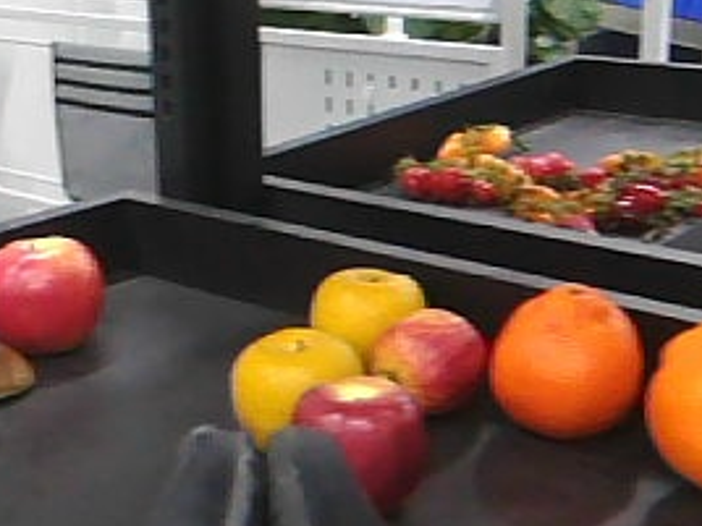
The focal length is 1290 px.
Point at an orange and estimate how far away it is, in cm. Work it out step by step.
Location: (567, 362)
Edges: (491, 362), (643, 362)
Span in pixels = 643 - 491 = 152 px
Real span ≈ 9.0 cm
Depth = focal length × real span / span in pixels = 1290 × 9.0 / 152 = 76.4 cm
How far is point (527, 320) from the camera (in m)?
0.80
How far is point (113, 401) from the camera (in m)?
0.89
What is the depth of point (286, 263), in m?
1.04
